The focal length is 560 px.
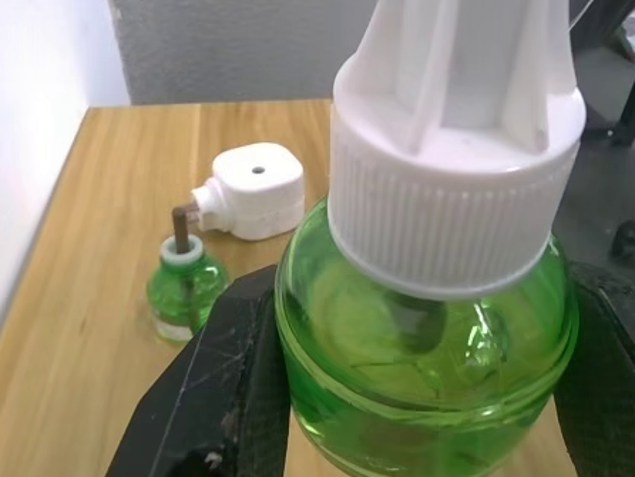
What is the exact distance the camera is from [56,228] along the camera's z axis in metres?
0.38

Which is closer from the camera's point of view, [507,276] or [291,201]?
[507,276]

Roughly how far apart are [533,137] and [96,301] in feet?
1.03

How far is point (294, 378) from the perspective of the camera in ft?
0.25

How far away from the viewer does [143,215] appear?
39.4 centimetres

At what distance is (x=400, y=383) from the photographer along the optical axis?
6.6cm

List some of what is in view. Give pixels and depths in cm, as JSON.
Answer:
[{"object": "white mosquito repellent heater", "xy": [258, 191], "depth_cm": 34.6}, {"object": "white cap", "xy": [454, 158], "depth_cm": 5.4}]

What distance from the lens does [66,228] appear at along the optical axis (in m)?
0.38

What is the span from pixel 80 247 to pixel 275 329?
32.5cm

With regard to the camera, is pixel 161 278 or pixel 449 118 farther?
pixel 161 278

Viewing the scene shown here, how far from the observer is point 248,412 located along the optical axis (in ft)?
0.20

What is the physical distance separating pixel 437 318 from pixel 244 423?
0.079 ft

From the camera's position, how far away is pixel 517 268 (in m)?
0.06

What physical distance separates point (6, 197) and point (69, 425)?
148 millimetres

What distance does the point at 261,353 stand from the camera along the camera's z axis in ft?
0.22

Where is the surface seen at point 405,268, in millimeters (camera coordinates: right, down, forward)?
(9, 3, 60)

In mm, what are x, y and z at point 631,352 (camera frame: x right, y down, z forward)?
(36, 13, 63)

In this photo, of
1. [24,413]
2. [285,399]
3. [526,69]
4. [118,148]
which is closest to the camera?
[526,69]
